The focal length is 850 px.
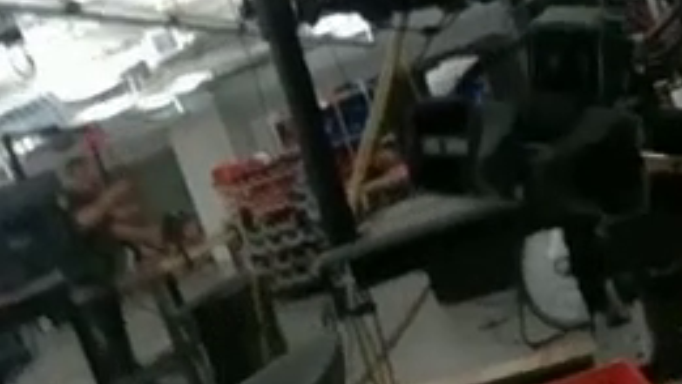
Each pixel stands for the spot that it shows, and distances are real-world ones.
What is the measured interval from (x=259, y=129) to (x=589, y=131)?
445.6 centimetres

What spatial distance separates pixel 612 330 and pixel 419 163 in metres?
0.392

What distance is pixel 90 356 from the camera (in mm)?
3952

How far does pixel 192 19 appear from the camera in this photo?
478.1cm

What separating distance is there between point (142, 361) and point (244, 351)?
0.542 metres

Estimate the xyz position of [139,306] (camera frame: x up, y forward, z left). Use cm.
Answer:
(-54.3, 408.2, 92.8)

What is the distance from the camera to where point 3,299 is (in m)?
3.827

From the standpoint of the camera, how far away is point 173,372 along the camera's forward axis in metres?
4.009

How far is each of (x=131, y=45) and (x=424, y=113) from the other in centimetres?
449.1

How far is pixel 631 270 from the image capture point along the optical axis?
692 millimetres

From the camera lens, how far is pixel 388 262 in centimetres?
118.0

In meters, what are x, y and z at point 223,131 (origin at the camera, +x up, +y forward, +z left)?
(0.326, 4.796, 0.632)

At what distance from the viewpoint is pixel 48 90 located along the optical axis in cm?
482.9

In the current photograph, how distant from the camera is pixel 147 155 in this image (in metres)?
4.789

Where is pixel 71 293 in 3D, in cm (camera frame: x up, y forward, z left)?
(-45.9, 392.3, 118.5)

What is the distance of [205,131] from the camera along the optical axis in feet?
15.690
